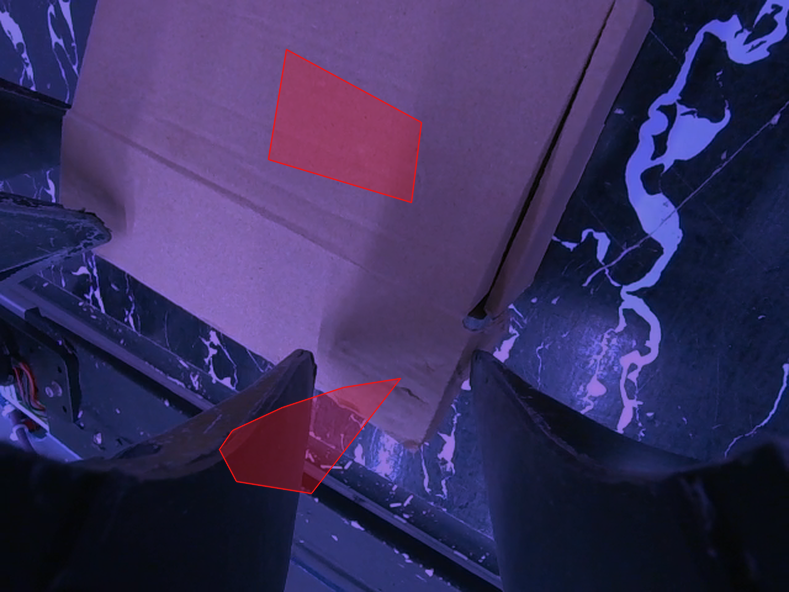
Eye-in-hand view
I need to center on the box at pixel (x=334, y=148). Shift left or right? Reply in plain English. Relative to the end effector, the box at pixel (x=334, y=148) falls on the left.
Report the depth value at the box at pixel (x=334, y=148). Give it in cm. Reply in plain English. Measured from the camera, the box at pixel (x=334, y=148) is 14.2 cm away.
